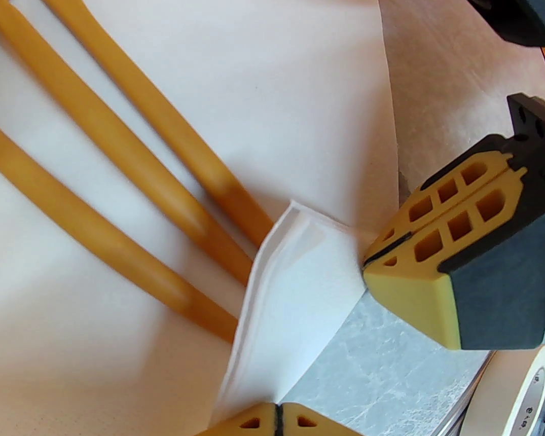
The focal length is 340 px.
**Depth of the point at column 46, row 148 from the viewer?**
6.9 centimetres

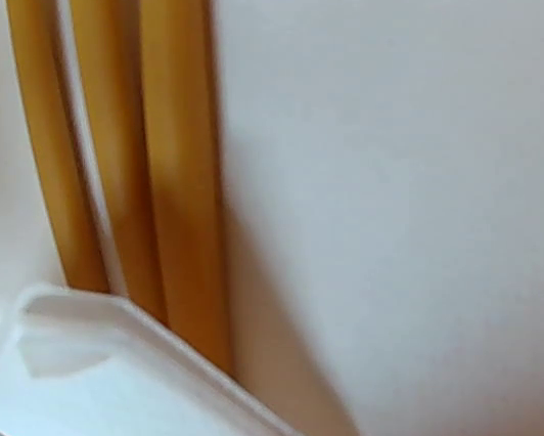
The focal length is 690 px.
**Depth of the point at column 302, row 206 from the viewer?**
8.1 centimetres

